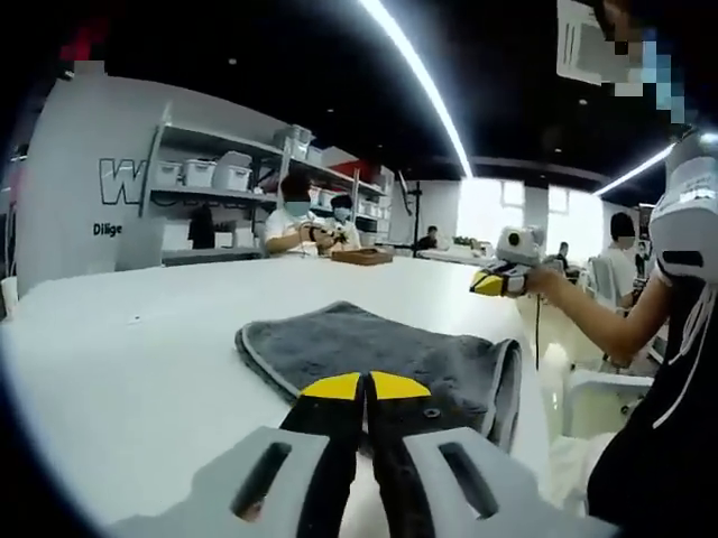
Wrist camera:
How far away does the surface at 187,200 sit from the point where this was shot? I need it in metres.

Around 1.996 m.

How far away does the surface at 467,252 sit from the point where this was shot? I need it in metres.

The surface at 467,252 sits about 3.192 m away.

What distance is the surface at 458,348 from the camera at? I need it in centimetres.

About 24.6 cm from the camera.

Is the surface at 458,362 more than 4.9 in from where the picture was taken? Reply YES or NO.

YES.

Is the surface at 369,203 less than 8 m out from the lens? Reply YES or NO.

YES.

